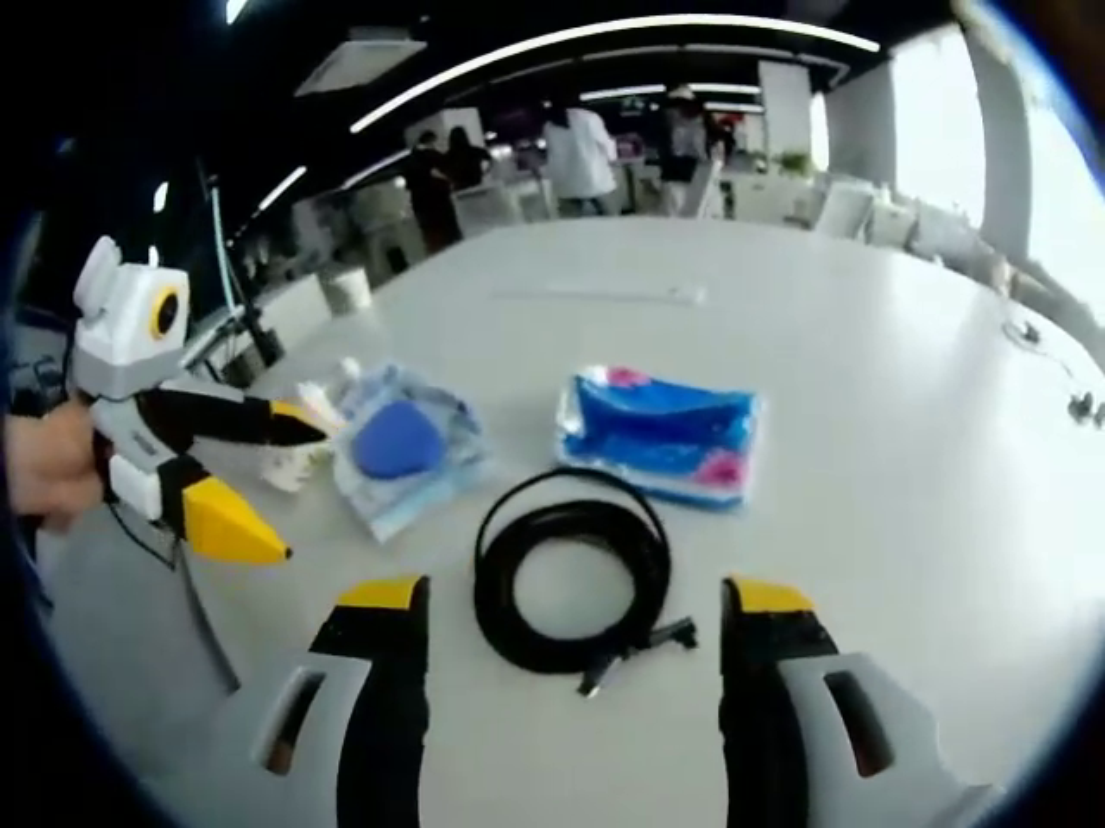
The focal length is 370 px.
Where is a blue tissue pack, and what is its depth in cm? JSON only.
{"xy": [677, 440], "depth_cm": 24.0}
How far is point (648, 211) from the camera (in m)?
3.10
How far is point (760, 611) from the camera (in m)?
0.07
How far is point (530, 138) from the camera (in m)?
2.76
